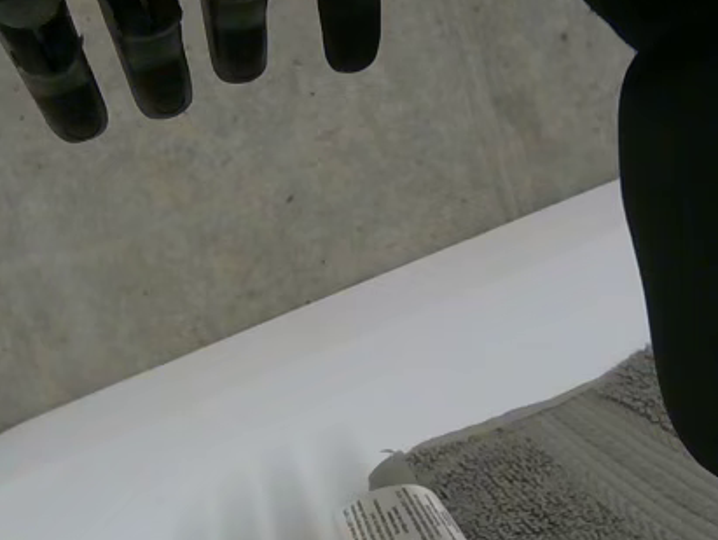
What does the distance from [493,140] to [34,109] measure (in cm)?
41.9

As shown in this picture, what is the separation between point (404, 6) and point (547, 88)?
164mm

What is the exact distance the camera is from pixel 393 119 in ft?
2.183

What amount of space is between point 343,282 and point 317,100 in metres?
0.172

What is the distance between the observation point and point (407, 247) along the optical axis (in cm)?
68.6

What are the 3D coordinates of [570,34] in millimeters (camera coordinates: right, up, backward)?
(209, 231, -690)

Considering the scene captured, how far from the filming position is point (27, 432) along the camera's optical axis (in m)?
0.595

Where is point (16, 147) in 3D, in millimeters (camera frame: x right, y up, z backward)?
(-292, 103, -600)

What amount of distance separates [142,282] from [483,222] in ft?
1.104

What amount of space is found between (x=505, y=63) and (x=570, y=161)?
0.120 metres

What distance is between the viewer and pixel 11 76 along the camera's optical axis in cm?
59.1

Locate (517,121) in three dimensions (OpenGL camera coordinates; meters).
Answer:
(0.158, 0.146, -0.692)

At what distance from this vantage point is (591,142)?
2.337 ft

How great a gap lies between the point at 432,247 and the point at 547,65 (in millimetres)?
211

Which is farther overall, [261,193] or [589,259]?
[261,193]

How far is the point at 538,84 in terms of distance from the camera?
69.1cm

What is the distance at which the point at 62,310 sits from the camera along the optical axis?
0.627 m

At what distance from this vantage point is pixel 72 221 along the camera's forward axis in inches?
24.33

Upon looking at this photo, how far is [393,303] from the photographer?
1.918 feet
